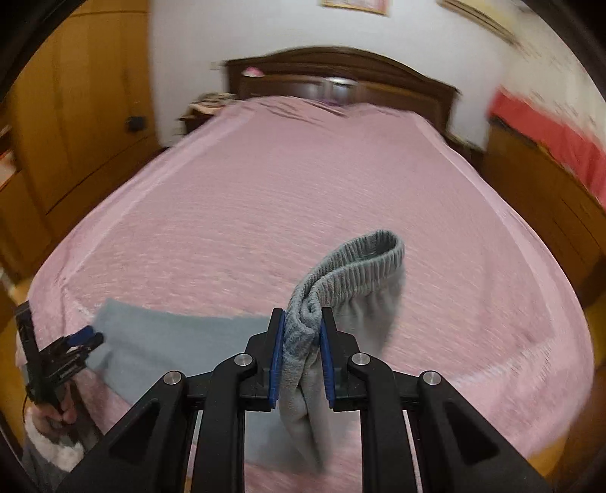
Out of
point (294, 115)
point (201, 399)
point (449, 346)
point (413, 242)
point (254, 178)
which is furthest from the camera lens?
point (294, 115)

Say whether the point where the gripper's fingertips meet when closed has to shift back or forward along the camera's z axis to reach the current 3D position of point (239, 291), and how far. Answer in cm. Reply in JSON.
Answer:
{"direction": "forward", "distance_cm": 25.3}

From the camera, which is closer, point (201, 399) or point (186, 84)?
point (201, 399)

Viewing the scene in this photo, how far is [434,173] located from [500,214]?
0.323 meters

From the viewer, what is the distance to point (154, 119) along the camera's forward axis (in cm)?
212.2

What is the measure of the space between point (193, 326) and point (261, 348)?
29.1cm

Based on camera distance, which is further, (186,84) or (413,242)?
(186,84)

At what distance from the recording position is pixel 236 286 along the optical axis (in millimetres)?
389

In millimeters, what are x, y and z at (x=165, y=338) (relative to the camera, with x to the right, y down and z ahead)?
(-214, 132, 303)

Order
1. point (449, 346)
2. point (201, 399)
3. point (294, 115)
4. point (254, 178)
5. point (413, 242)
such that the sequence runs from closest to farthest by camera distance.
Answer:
point (201, 399) → point (449, 346) → point (413, 242) → point (254, 178) → point (294, 115)

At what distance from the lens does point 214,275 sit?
406 millimetres

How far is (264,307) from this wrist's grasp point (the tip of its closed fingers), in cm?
24.3

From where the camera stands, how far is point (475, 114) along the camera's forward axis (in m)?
1.636

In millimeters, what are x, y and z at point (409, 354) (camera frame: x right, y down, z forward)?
(160, 149, 302)

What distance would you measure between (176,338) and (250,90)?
7.567ft

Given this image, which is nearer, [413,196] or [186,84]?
[413,196]

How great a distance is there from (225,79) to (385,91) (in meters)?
1.584

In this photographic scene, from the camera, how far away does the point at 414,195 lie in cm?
65.1

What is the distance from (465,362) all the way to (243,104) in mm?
2057

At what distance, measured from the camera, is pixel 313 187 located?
647mm

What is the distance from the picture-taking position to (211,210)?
56.0 centimetres

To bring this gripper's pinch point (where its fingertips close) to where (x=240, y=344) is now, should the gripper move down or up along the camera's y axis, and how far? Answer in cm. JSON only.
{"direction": "down", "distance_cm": 9.0}

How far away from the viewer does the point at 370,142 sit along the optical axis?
1044 mm

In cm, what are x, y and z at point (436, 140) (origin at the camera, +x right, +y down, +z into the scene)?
(92.5, -78.3, 129.0)

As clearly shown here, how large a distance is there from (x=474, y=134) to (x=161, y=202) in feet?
9.173

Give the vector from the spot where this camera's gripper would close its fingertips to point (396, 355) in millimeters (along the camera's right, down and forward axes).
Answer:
(136, 111, 173)

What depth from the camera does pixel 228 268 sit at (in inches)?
16.53
